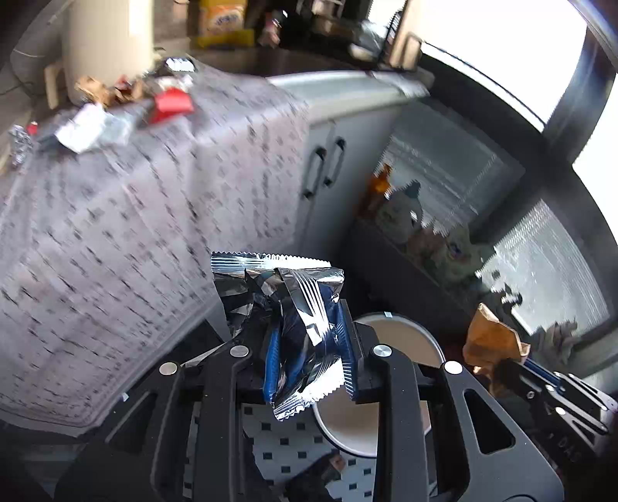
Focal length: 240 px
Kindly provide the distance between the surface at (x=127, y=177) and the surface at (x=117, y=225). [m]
0.045 m
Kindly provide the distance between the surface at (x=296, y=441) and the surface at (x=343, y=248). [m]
0.897 m
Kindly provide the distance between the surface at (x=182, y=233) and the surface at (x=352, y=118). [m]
0.350 m
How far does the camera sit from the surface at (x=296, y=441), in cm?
73.6 cm
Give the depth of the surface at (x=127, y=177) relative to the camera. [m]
0.149 m
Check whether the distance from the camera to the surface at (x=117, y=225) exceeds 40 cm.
no
